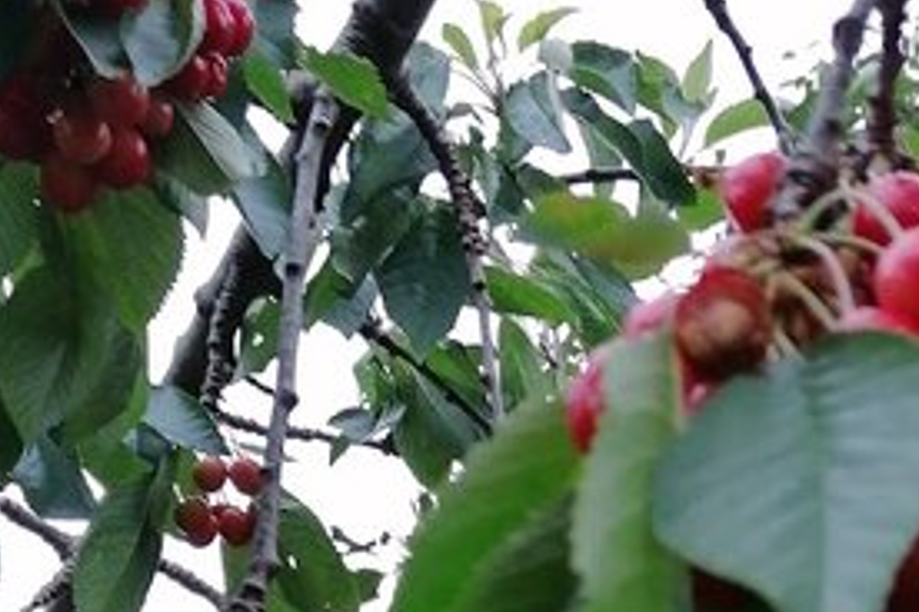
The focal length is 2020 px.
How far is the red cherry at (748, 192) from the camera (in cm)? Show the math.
Edge pixels: (754, 154), (753, 232)
Actual size: about 2.1 cm
Size in the image = sqrt((754 - 753)^2 + (232 - 154)^2) = 78 px
Depth = focal length * actual size / size in the image = 2020 * 2.1 / 78 = 54.4 cm
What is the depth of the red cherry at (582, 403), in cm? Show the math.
Edge pixels: (587, 360), (586, 452)
Actual size: about 2.0 cm
Size in the image = sqrt((587 - 586)^2 + (452 - 360)^2) = 92 px
Depth = focal length * actual size / size in the image = 2020 * 2.0 / 92 = 43.9 cm
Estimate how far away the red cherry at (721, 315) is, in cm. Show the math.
Edge pixels: (720, 262), (720, 381)
Actual size: about 2.5 cm
Size in the image = 381 - 262 = 119 px
Depth = focal length * actual size / size in the image = 2020 * 2.5 / 119 = 42.4 cm
